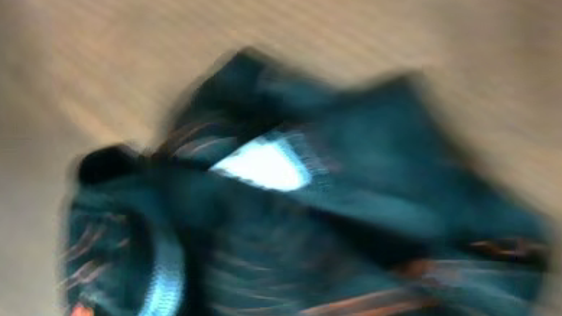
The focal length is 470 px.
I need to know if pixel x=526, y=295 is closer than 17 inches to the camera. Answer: yes
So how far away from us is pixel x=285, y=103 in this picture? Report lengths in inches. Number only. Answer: 9.2
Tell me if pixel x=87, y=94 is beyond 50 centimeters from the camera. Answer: no
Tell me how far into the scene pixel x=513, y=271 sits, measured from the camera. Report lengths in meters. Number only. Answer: 0.201
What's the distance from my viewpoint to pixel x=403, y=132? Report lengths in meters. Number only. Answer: 0.216
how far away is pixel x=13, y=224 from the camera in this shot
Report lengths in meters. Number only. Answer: 0.311
